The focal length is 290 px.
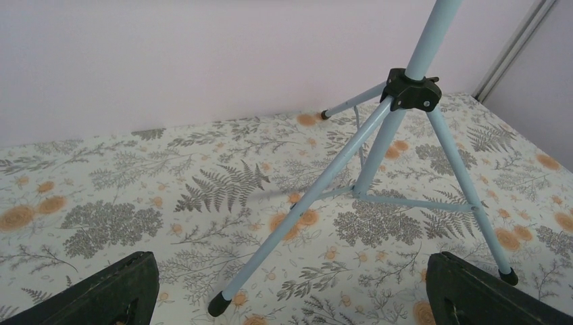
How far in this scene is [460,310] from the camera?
78 mm

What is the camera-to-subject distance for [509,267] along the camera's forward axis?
0.398 metres

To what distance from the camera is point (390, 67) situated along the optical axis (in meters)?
0.635

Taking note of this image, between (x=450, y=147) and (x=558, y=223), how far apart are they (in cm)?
36.8

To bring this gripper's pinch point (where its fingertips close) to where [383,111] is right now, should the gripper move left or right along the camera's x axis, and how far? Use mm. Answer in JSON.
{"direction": "right", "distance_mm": 95}

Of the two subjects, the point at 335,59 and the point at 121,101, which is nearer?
the point at 121,101

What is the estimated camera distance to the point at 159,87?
1.606 feet

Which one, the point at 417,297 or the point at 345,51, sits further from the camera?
the point at 345,51

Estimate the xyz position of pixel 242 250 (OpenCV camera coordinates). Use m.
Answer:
(-0.062, 0.122, 0.400)

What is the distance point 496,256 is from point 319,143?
330 millimetres

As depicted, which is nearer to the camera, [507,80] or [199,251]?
[199,251]

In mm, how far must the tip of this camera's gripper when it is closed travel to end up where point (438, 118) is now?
279

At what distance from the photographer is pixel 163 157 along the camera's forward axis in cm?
50.0

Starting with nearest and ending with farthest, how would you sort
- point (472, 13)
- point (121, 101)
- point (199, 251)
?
point (199, 251)
point (121, 101)
point (472, 13)

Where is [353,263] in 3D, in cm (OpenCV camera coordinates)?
(9.2, 14.1, 40.8)

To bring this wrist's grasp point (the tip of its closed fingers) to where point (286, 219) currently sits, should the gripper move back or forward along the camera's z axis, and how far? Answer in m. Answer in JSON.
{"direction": "forward", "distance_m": 0.220}

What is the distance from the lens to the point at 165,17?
417 mm

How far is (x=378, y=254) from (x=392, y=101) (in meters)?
0.235

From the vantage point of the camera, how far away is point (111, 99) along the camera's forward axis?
1.567 ft

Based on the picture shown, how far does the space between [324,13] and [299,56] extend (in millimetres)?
83

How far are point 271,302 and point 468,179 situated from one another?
27.8 centimetres

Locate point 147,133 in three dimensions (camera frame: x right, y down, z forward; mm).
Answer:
(-257, -51, 535)

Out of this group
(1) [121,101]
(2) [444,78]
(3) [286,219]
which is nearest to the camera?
(3) [286,219]

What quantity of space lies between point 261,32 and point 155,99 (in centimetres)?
21.4

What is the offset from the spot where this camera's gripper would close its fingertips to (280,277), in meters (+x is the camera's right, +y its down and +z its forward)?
(-0.011, 0.116, 0.286)

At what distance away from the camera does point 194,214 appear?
16.94 inches

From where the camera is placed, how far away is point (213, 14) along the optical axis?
0.437 meters
